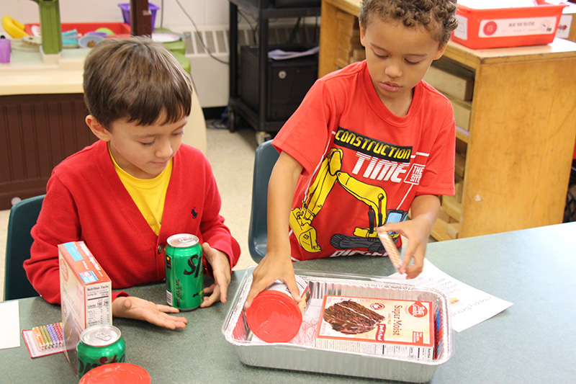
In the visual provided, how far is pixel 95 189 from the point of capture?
1042 millimetres

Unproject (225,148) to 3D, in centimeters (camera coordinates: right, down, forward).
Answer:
(-37, -26, 342)

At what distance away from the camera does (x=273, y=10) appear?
2967 mm

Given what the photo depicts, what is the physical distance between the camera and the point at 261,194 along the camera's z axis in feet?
4.91

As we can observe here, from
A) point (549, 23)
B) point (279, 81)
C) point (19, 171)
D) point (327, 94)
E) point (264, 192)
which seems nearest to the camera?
point (327, 94)

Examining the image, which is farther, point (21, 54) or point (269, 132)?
point (269, 132)

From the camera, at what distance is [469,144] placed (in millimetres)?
2104

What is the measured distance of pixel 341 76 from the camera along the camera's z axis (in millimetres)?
1158

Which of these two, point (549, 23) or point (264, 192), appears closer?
point (264, 192)

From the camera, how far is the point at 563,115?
6.99 feet

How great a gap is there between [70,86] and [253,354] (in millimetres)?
1883

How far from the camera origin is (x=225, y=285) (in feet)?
3.41

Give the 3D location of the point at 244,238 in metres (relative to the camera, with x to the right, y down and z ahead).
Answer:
(-0.19, 0.20, 2.48)

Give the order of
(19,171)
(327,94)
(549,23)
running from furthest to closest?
1. (19,171)
2. (549,23)
3. (327,94)

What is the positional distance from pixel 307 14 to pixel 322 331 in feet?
8.04

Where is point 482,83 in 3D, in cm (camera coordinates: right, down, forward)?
(68, -38, 200)

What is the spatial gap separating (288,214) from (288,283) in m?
0.17

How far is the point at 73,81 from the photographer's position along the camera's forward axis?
2.41 meters

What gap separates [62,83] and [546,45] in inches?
75.7

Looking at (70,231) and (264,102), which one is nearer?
(70,231)

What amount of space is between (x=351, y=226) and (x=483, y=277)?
293 mm

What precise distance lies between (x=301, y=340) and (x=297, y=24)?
297 cm

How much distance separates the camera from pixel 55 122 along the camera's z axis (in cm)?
246
